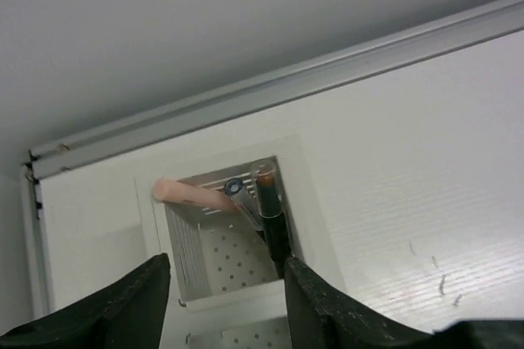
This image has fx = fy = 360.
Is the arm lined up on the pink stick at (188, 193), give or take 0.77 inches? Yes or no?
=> no
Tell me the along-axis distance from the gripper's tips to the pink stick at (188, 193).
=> About 2.9 inches along the axis.
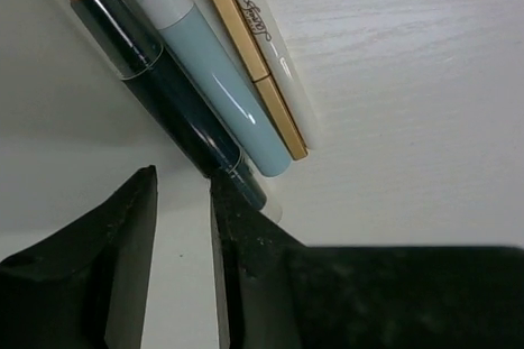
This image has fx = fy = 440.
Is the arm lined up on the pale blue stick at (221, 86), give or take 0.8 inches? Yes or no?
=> no
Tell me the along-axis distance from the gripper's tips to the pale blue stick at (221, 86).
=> About 0.6 inches along the axis.
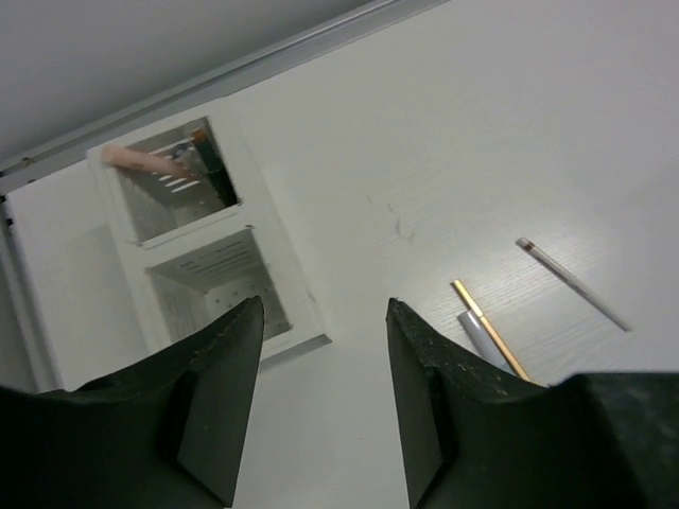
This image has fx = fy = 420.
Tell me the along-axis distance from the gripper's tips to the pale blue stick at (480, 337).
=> About 4.0 inches along the axis.
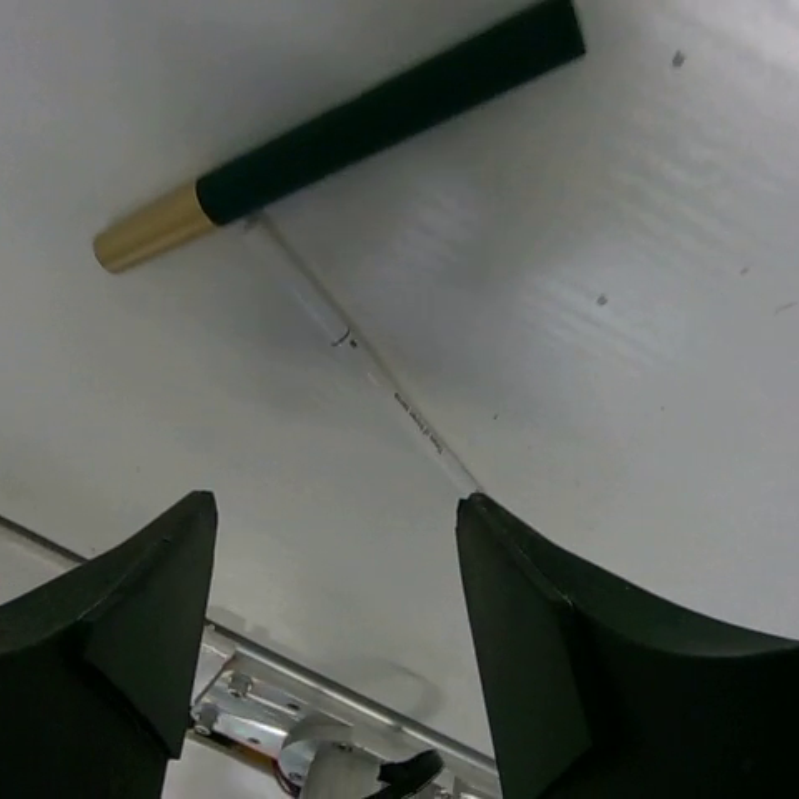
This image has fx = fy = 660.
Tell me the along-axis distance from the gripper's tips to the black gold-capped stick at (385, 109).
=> About 2.5 inches along the axis.
